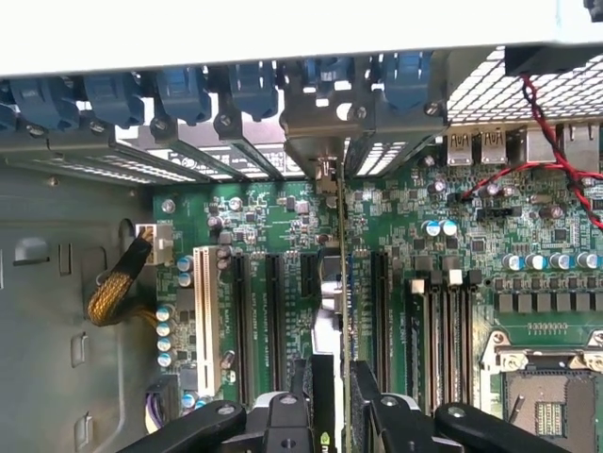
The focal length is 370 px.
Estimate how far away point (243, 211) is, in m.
0.223
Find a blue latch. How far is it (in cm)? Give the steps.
Pixel: (183, 85)
Edges: (161, 101), (206, 91)
Size in pixels = √((206 - 161)² + (101 - 91)²) = 46 px
True size ≈ 1.2 cm
Depth = focal length × true size / size in pixels = 370 × 1.2 / 46 = 9.7 cm
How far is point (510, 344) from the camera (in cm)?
21.3
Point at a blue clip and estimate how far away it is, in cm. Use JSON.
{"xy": [114, 94], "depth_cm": 10.0}
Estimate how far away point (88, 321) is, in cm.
17.8
